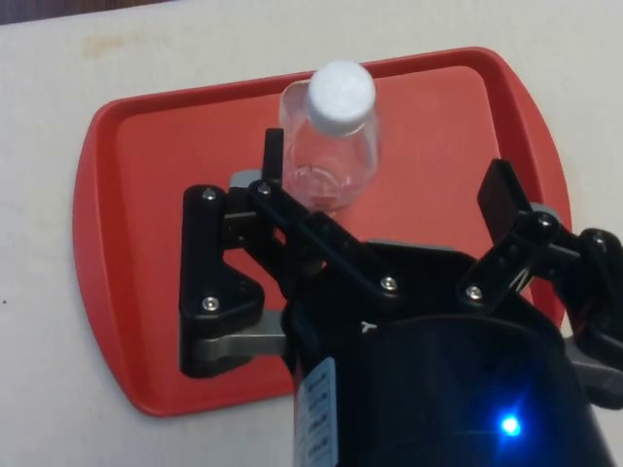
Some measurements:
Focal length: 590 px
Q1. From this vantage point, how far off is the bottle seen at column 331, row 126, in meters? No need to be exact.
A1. about 0.28 m

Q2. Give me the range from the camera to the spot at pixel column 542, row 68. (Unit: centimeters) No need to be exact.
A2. about 53 cm

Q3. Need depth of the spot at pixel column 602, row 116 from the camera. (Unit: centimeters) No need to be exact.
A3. about 52 cm

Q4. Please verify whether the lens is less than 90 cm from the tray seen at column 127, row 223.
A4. yep

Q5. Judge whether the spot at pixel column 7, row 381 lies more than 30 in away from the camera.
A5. nope

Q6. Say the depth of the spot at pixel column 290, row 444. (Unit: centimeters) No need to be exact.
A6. about 48 cm

